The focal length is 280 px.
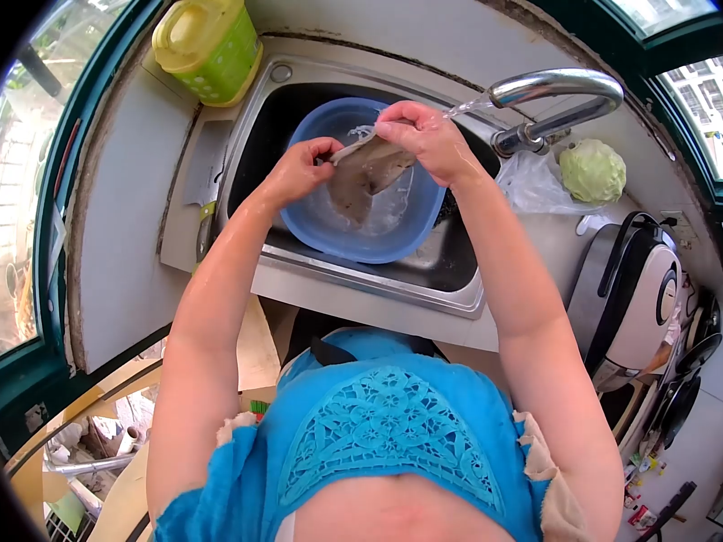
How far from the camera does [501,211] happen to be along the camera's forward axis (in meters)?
0.261

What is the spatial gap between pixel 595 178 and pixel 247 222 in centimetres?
57.6

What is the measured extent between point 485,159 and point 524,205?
0.128 m

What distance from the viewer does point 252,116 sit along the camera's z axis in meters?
0.409

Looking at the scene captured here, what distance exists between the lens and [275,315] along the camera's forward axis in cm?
110.6

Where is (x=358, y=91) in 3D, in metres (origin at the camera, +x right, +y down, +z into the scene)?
(-0.012, -0.336, 0.440)

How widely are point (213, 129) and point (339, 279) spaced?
0.364 metres

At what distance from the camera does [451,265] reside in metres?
0.586

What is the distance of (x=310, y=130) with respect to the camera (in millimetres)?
489

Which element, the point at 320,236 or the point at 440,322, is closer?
the point at 440,322

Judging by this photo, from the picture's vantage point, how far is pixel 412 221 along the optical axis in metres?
0.570

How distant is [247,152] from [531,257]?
468 millimetres

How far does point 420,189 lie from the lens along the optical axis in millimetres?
583

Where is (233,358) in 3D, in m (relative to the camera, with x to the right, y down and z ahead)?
(-0.160, 0.106, 0.306)

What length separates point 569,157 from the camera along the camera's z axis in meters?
0.389

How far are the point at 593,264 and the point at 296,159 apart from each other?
53.8cm

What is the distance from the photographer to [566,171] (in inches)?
15.92

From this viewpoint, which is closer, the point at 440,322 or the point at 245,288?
the point at 245,288

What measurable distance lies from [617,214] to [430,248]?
0.519 m

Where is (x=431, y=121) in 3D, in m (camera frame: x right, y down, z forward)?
(0.069, -0.153, 0.248)
